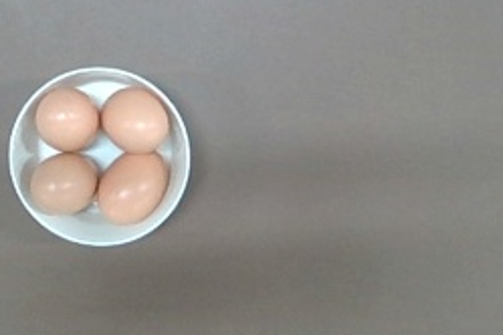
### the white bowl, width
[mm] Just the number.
120

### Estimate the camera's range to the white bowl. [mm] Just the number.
534

